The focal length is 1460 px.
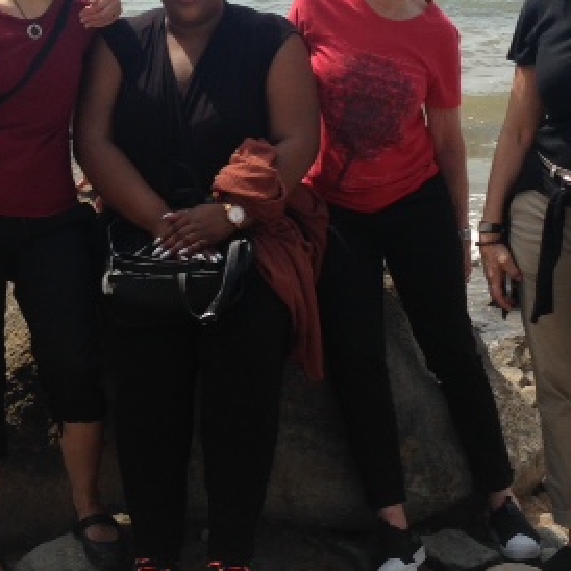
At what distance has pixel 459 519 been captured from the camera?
5.52 metres

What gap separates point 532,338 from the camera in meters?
4.97

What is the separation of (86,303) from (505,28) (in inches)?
657

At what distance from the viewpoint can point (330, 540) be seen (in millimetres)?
5320

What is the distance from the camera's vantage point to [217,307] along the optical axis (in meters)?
4.44

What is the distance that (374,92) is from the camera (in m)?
4.91

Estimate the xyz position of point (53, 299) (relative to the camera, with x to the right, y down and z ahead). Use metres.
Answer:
(-0.76, 0.04, 4.74)

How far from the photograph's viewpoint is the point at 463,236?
536cm

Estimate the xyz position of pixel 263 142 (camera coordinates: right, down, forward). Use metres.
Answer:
(-0.07, -0.45, 4.58)

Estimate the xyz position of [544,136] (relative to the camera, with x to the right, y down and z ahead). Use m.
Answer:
(0.85, -0.49, 4.77)

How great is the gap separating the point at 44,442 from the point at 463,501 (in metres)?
1.56

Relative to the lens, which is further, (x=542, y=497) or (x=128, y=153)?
(x=542, y=497)

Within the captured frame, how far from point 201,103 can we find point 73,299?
0.77m

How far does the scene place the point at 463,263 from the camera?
5.18 meters

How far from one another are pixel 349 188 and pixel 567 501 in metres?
1.33

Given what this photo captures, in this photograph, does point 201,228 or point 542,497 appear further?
point 542,497

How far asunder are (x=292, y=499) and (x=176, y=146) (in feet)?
4.73

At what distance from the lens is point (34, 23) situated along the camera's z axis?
4.69 metres

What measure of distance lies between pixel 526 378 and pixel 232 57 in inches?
156

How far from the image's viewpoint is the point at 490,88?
15.2 meters
